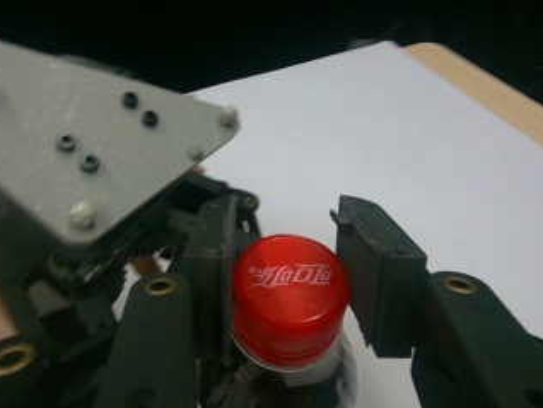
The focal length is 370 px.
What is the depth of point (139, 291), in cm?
6.5
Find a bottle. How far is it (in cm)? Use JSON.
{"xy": [296, 373], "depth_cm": 10.4}
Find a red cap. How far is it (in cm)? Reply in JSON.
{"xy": [291, 277], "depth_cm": 9.8}
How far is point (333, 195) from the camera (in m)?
0.374
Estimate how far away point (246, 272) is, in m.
0.098
